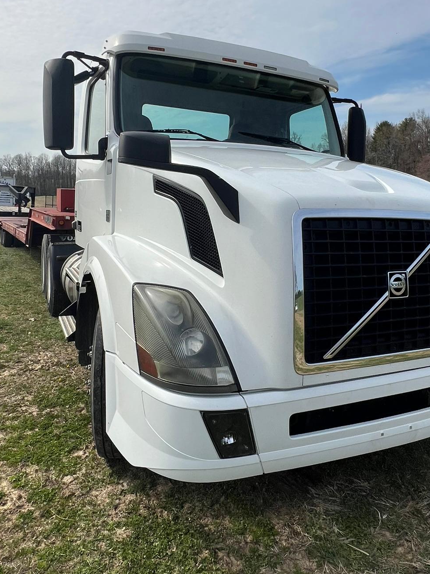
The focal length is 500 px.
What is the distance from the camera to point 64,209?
23.0 ft

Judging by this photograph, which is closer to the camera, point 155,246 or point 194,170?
point 194,170

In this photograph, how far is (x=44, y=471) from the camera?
2957mm

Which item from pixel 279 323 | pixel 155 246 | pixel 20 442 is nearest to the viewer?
pixel 279 323

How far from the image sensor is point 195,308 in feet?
7.19

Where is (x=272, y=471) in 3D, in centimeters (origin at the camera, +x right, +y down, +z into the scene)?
(24, 74, 211)

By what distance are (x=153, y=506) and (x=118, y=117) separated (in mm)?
2393

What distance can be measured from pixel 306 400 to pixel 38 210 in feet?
25.7

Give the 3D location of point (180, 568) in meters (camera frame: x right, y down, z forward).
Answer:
(-0.14, 1.17, 2.22)

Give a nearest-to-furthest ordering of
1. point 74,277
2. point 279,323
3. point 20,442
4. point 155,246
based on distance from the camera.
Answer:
point 279,323 → point 155,246 → point 20,442 → point 74,277

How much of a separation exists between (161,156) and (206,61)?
5.23 feet

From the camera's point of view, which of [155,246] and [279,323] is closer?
[279,323]

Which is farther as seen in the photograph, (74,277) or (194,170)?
(74,277)

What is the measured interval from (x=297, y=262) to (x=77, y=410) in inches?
92.4

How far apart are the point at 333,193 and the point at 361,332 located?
0.65 meters

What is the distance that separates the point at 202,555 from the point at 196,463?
20.4 inches

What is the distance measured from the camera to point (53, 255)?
5252 millimetres

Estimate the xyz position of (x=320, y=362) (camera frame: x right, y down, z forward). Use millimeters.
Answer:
(458, 320, 2176)

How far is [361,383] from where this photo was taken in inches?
88.1

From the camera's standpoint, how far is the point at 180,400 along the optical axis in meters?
2.03

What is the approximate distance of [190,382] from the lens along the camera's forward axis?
2.07 m

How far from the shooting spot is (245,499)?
269 centimetres

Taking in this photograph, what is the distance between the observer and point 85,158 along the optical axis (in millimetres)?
3555
